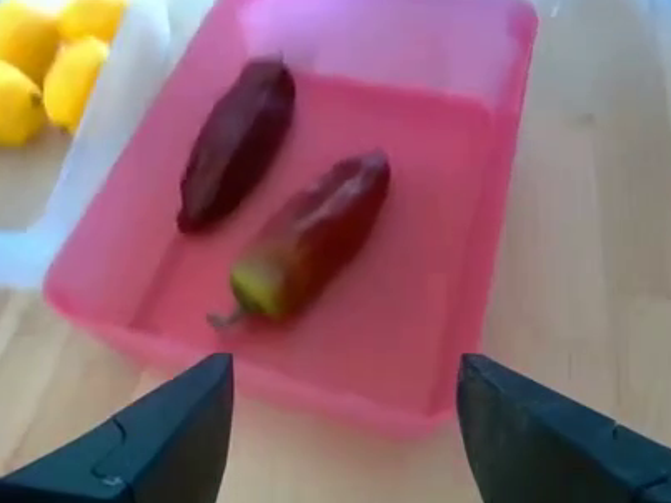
Q1. Is the red chili pepper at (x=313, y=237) positioned on the right or on the left of the yellow lemon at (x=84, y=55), as seen in the image?
A1. right

Q2. In image coordinates, must the red chili pepper move up or down to reach the yellow lemon?
A2. up

Q3. Is the red chili pepper narrow enough for a parallel gripper with a 0.02 m stroke? Reply YES or NO.
A3. NO

